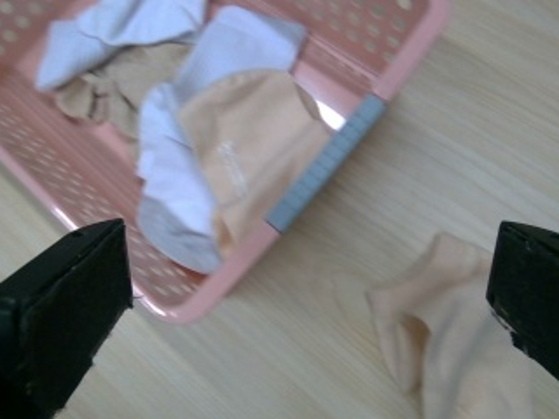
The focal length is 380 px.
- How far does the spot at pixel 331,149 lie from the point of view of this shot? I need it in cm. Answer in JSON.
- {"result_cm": 17.8}
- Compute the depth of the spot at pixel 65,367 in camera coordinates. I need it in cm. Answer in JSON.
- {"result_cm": 6.5}
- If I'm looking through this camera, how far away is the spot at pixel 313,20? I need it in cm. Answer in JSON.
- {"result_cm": 27.2}
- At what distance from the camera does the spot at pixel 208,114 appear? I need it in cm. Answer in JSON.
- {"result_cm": 23.7}
